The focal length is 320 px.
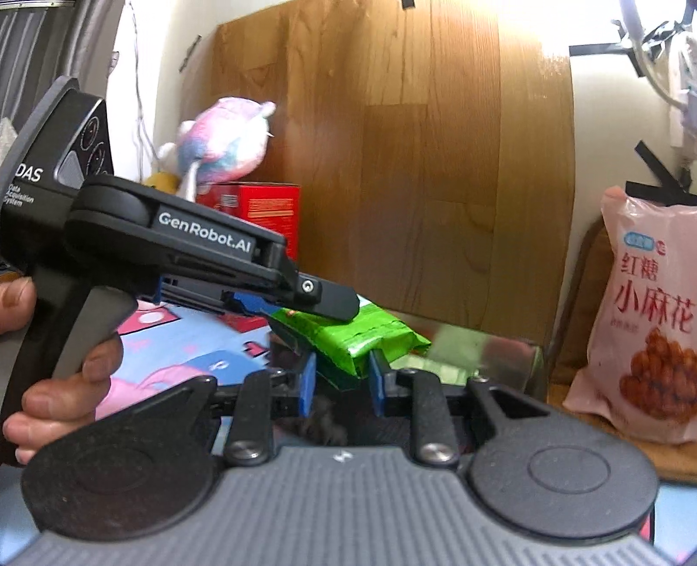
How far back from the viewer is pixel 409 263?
0.402 metres

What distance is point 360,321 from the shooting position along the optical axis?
6.22 inches

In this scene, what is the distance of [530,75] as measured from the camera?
256 millimetres

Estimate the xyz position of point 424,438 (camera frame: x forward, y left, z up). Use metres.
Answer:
(0.061, -0.018, -0.033)

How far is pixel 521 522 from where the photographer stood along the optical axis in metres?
0.034

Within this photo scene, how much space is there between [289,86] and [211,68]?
0.757 ft

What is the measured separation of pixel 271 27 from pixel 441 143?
0.370 m

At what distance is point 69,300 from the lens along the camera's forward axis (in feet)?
0.338

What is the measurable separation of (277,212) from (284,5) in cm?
37.7

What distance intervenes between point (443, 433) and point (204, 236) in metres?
0.090

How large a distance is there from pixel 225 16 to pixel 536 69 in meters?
0.589

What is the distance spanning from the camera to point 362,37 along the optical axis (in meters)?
0.353

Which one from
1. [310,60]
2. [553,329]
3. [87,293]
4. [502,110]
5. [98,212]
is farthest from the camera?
[310,60]

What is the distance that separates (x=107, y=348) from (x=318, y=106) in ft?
1.375

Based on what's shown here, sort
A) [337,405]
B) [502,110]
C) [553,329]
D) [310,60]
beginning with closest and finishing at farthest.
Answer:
[337,405] → [502,110] → [553,329] → [310,60]

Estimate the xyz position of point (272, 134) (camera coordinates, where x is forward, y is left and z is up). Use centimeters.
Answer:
(47.6, 11.1, 23.5)

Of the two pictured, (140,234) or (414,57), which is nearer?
(140,234)

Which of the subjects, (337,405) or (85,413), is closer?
(85,413)

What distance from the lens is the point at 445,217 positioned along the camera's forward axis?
0.357 meters

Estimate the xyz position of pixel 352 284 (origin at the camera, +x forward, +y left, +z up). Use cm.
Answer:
(45.9, -1.5, -0.4)

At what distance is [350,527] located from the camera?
38 millimetres

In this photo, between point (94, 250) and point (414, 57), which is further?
point (414, 57)

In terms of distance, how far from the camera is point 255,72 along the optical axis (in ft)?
1.502
